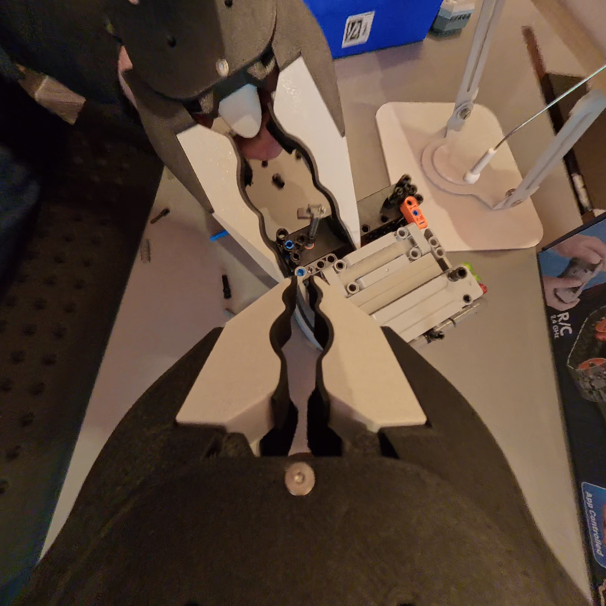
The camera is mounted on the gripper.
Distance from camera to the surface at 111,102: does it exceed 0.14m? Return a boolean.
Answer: True
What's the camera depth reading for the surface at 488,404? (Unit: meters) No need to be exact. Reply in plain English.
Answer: The surface at 488,404 appears at a camera distance of 0.23m.
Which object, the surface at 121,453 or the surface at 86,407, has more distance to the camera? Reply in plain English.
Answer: Of the surface at 121,453 and the surface at 86,407, the one with the larger depth is the surface at 86,407.
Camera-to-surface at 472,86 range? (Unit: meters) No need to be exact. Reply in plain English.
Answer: The distance from the camera to the surface at 472,86 is 0.30m.
